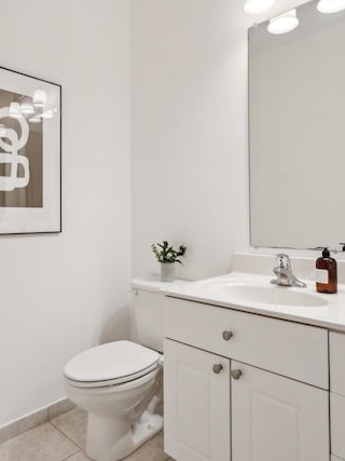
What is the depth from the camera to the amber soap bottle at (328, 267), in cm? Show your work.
Edges: (326, 247), (326, 293)
Physical size across the line of sight ≈ 17.3 cm
Size in pixels = 293 − 247 = 46 px
Focal length ≈ 330 px
Distance from the camera = focal length × physical size ÷ size in pixels = 330 × 17.3 ÷ 46 = 124.1 cm
